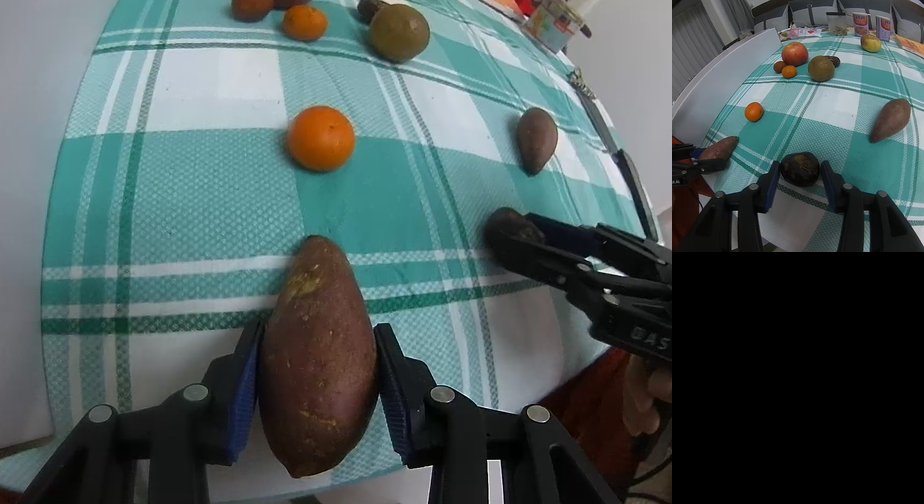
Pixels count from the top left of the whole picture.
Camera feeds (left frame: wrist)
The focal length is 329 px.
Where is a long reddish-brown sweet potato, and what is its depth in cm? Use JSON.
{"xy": [318, 358], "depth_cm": 9.2}
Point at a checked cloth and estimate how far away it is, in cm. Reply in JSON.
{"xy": [214, 193], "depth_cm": 14.1}
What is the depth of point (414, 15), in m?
0.20
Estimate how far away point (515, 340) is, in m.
0.16
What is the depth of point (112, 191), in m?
0.13
